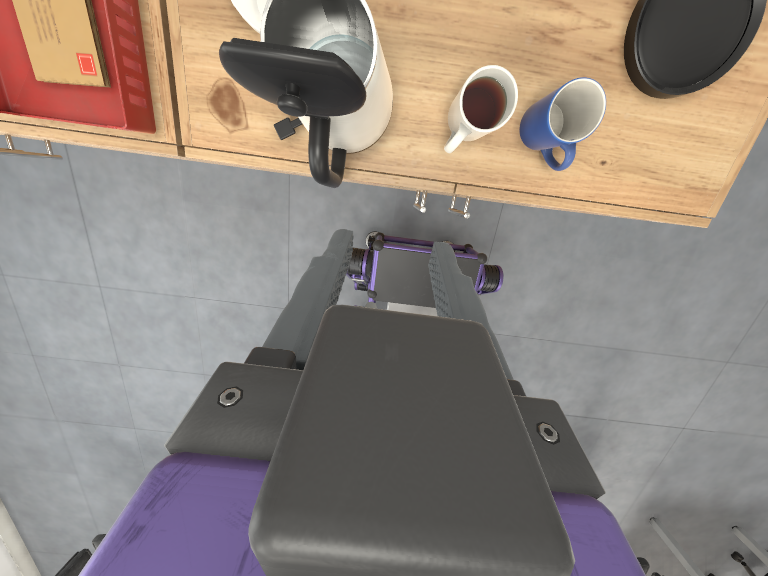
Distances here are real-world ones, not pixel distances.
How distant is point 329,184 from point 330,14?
0.204 m

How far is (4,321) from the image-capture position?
1.525 m

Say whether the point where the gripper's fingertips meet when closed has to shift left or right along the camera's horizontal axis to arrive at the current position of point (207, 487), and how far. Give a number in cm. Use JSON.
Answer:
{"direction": "left", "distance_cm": 3.3}

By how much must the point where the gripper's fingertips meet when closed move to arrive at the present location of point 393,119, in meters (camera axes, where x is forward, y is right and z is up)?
(0.302, 0.011, 0.267)

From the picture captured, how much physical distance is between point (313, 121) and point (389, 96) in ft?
0.514

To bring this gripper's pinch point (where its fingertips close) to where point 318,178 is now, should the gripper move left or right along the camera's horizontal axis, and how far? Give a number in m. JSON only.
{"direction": "left", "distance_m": 0.087}

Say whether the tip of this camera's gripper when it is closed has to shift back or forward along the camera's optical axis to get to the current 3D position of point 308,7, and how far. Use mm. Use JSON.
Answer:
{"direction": "forward", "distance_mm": 149}

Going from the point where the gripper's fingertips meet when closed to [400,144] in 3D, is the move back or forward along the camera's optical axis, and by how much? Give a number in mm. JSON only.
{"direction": "forward", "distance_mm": 315}

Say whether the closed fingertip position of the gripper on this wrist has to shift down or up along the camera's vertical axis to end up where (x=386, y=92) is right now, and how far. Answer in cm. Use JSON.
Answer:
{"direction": "up", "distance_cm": 24.2}

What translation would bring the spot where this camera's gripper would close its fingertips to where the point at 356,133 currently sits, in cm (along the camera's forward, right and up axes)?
(21.7, -4.4, 19.4)

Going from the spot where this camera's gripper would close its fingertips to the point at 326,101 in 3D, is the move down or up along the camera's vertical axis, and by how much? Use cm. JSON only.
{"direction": "up", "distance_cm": 14.3}

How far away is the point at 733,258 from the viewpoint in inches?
53.06

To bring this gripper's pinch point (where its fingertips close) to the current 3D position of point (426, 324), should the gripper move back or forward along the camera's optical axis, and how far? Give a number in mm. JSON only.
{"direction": "back", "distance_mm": 118}

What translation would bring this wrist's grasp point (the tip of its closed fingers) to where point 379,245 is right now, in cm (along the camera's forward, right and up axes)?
(60.2, -1.8, 9.6)

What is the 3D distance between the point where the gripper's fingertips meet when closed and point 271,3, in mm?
299

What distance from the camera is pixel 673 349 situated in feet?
5.011

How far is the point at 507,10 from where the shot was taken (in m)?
0.418

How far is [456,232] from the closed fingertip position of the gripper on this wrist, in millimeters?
1232

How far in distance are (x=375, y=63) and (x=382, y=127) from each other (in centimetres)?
15.6

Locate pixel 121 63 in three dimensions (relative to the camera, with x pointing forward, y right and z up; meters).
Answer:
(0.402, -0.388, 0.332)
